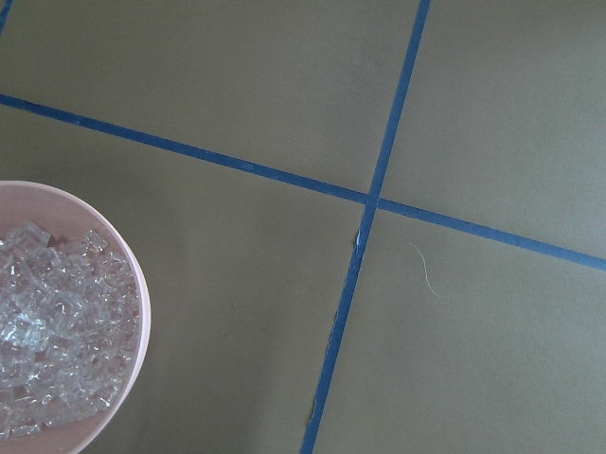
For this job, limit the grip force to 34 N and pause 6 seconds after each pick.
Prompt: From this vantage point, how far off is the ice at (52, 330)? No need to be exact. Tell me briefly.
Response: Around 34cm.

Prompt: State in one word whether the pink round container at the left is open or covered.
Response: Open

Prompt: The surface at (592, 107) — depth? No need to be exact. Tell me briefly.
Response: That's 43cm.

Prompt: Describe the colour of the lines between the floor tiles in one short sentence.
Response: The lines between the tiles are blue.

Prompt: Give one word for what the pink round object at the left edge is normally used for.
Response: Holding

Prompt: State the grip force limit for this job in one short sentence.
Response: The grip force limit is 34 N.

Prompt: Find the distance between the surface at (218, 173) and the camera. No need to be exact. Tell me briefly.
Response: Close to 41cm.

